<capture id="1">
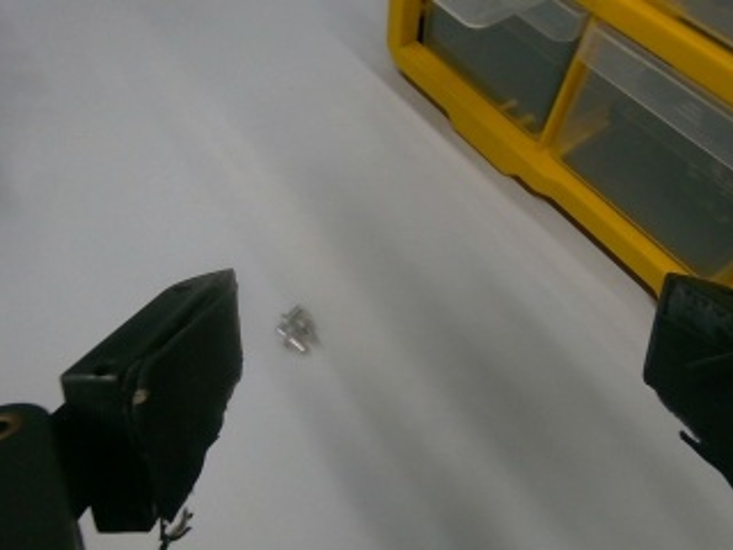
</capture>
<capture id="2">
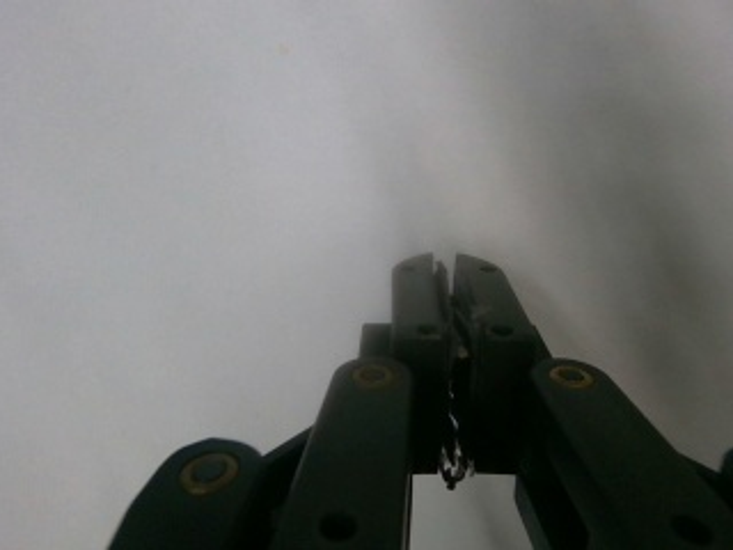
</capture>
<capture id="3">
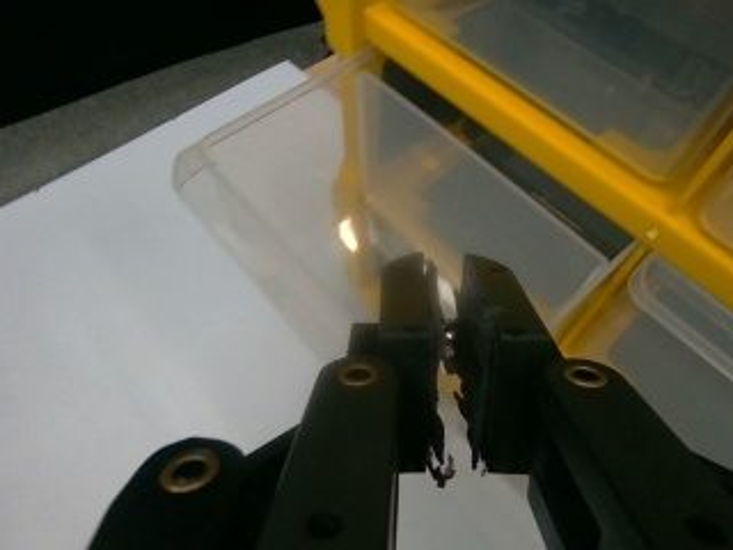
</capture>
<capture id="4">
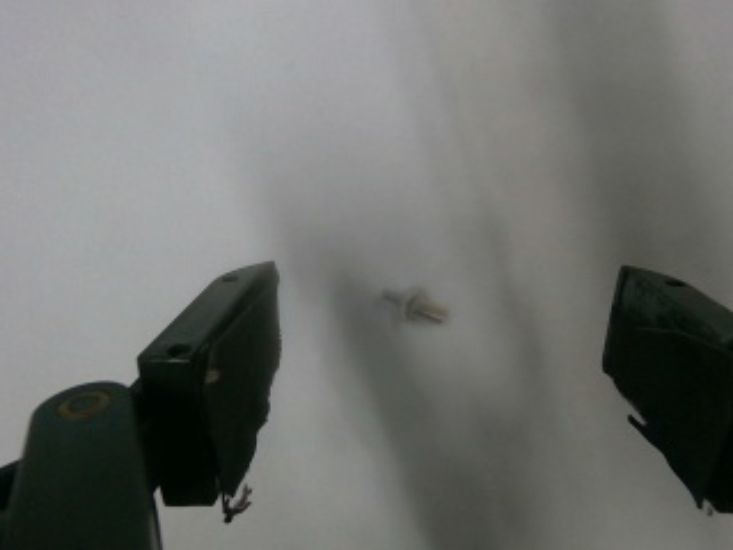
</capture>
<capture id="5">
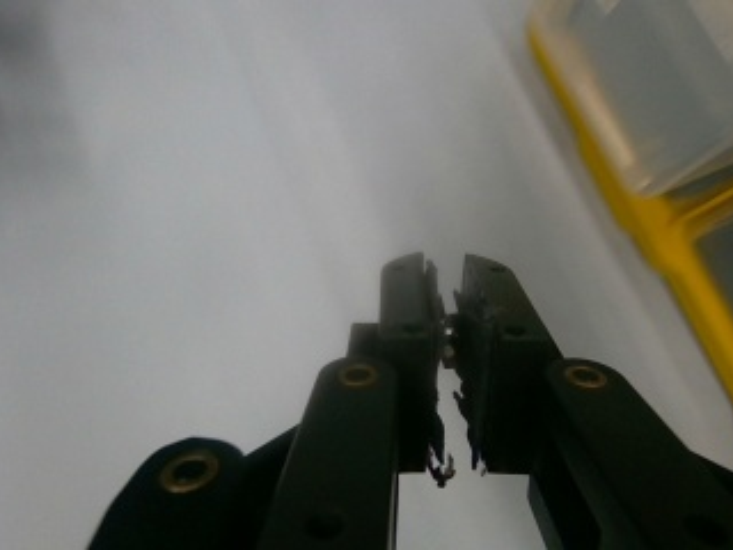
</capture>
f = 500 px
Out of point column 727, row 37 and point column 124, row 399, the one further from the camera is point column 124, row 399.
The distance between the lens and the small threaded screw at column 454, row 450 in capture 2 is three inches.
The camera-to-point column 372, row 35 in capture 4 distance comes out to five inches.
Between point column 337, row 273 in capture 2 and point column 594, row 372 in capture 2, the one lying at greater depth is point column 337, row 273 in capture 2.
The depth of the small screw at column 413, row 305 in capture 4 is five inches.
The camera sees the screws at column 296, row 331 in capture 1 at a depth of ten inches.
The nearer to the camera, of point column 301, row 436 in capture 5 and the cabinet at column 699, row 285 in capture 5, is point column 301, row 436 in capture 5.
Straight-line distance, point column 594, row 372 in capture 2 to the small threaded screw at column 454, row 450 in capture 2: one inch.
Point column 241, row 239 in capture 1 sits eleven inches from the camera.
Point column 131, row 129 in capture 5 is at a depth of eleven inches.
